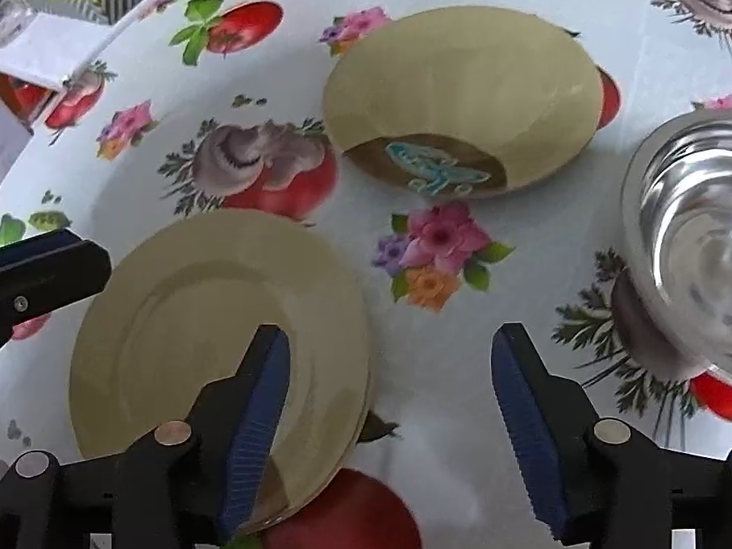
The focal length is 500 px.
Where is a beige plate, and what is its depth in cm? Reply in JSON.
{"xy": [456, 101], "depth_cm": 26.6}
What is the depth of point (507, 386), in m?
0.105
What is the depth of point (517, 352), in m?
0.103
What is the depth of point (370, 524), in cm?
16.1
